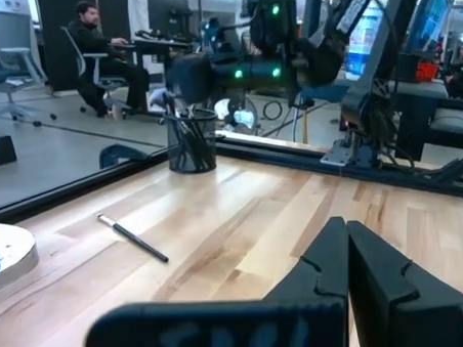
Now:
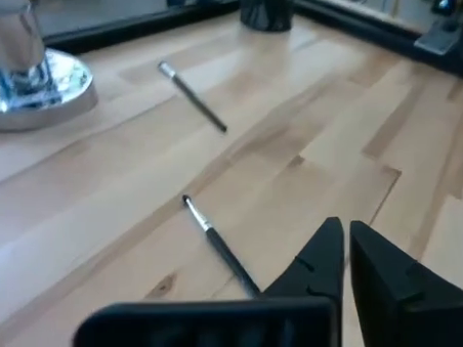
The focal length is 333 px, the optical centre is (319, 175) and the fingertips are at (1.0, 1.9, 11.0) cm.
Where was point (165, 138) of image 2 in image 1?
[110, 279]
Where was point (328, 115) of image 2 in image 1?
[257, 231]
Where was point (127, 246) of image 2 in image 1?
out of view
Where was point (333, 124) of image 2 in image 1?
[262, 238]
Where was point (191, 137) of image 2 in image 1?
[135, 274]
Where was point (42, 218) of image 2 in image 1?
out of view
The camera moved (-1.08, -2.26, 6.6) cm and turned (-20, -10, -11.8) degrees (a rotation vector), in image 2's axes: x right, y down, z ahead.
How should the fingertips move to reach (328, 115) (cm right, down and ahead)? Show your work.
Same point in image 1: (257, 231)
Lens distortion: small
With the camera's turn undone = (257, 231) rotated by (20, 10, 11.8) degrees = (318, 106)
Shift in x = 318 − 328 = -10 px
Pixels from centre = 318 − 319 = -1 px
Depth = (focal length × move right − pixels from centre × move ahead) / shift = (333 × (-1.08) − (-1) × 6.6) / (-10) = (-359.64 − (-6.6)) / (-10) = -353.04 / (-10) = 35.3 cm
Right of the camera = (x − centre x) × depth / focal length = (328 − 319) × 35.3 / 333 = 1.0 cm
Down from the camera = (y − centre y) × depth / focal length = (115 − 175) × 35.3 / 333 = -6.4 cm
From the fingertips = (right, down, depth) − fingertips = (1.0, -6.4, 35.3) − (1.0, 1.9, 11.0) = (0.0, -8.3, 24.3) cm
Is that point where the fingertips would close? no
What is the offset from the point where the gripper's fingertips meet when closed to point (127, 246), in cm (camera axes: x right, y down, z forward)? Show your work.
Same point in image 1: out of view, so can't triangulate
Depth ≈ 21.6 cm
Right of the camera = (x − centre x) × depth / focal length = (127 − 319) × 21.6 / 333 = -12.5 cm
Down from the camera = (y − centre y) × depth / focal length = (246 − 175) × 21.6 / 333 = 4.6 cm
From the fingertips = (right, down, depth) − fingertips = (-12.5, 4.6, 21.6) − (1.0, 1.9, 11.0) = (-13.5, 2.7, 10.6) cm
Is that point where the fingertips would close? no
